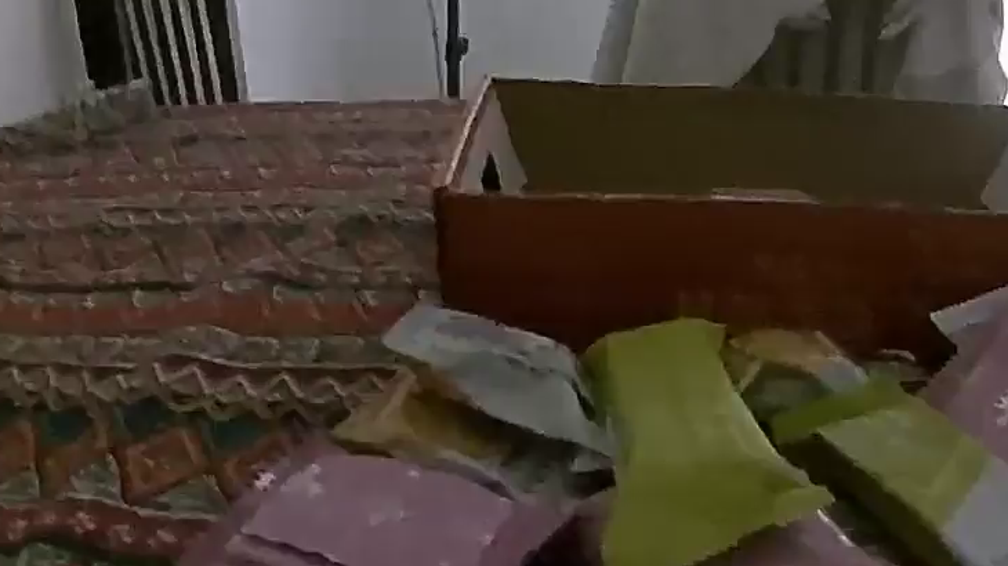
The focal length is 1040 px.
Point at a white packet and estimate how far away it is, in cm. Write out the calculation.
Pixel: (501, 370)
Edges: (392, 327), (584, 404)
Span in pixels = √((584 - 392)² + (404 - 327)²) = 207 px
Real span ≈ 6.8 cm
Distance = focal length · real span / span in pixels = 1040 · 6.8 / 207 = 34.2 cm
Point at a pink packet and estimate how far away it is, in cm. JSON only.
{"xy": [394, 558], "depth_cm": 26.7}
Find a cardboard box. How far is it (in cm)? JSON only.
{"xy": [586, 209], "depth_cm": 38.2}
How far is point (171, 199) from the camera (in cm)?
59.1
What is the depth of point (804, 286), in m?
0.400
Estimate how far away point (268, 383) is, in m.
0.391
